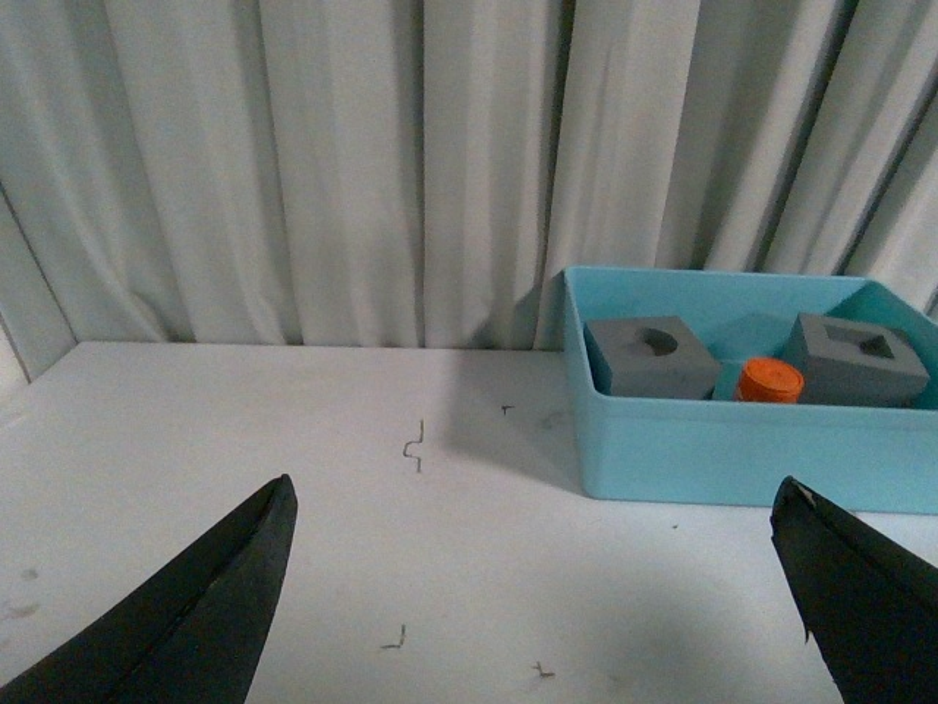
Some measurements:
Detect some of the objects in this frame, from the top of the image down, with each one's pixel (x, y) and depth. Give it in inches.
1. gray block: [650, 357], 19.0 in
2. gray block: [840, 361], 19.1 in
3. orange cylinder: [774, 380], 18.2 in
4. blue bin: [720, 450], 16.6 in

